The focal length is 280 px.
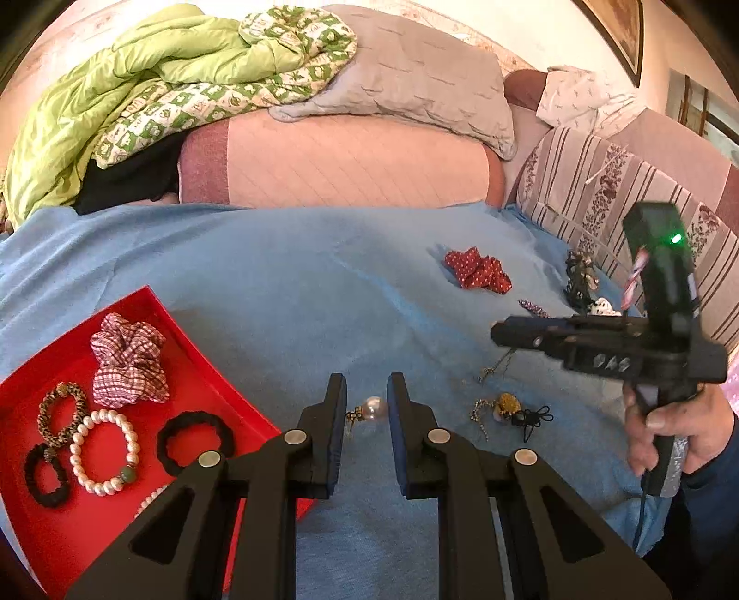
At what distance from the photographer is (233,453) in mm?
153

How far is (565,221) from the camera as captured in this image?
1.874 feet

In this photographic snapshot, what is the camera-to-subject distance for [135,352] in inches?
6.08

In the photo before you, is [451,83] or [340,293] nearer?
[340,293]

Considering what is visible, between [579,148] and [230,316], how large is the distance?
2.677 ft

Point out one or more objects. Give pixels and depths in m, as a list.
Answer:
- red tray [184, 372]: 0.189 m
- blue cloth [299, 276]: 0.316 m
- pearl pendant [374, 408]: 0.122 m

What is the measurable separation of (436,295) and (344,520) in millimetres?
267

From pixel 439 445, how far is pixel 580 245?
2.375 ft

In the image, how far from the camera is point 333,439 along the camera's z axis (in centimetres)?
8.0

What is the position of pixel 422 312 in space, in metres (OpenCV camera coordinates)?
(0.060, 0.005, 0.308)

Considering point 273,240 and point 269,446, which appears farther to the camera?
point 273,240

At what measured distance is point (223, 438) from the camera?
15.5 centimetres

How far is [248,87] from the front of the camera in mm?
356

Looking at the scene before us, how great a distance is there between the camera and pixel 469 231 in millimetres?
527

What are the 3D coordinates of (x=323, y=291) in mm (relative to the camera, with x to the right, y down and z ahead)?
(-48, -18, 303)

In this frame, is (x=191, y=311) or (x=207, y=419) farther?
(x=191, y=311)

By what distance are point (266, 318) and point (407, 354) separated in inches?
5.38

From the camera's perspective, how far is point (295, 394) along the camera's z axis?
204mm
